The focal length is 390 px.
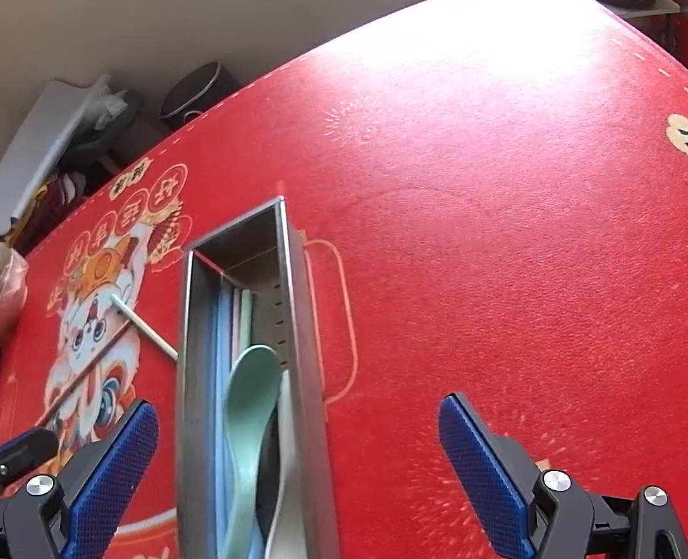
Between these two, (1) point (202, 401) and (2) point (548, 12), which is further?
(2) point (548, 12)

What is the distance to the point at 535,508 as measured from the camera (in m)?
0.068

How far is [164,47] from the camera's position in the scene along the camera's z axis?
0.986 metres

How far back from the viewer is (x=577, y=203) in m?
0.223

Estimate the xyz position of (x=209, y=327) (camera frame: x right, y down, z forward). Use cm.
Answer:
(-10.2, 3.7, 28.5)

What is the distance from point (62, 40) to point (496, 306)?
1.408 meters

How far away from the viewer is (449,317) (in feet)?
0.748

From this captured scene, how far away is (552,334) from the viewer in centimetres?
19.6

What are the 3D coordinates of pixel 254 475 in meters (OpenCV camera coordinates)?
(-0.049, 0.112, 0.198)

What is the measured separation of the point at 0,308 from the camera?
481mm

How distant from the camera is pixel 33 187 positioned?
74.2 cm

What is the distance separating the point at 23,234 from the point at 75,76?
0.632 m

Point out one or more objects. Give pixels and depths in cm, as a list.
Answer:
- long steel utensil box (301, 387): 20.2 cm
- green spoon (248, 451): 20.6 cm
- white spoon (285, 540): 18.1 cm
- green chopstick (147, 327): 33.7 cm

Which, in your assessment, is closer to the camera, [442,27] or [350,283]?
[350,283]

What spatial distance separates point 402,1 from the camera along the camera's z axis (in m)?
0.998

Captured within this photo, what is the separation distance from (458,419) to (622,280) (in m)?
0.165

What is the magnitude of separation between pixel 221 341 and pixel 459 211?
0.198 m

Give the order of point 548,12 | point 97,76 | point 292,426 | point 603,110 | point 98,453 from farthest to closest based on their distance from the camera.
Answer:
1. point 97,76
2. point 548,12
3. point 603,110
4. point 292,426
5. point 98,453
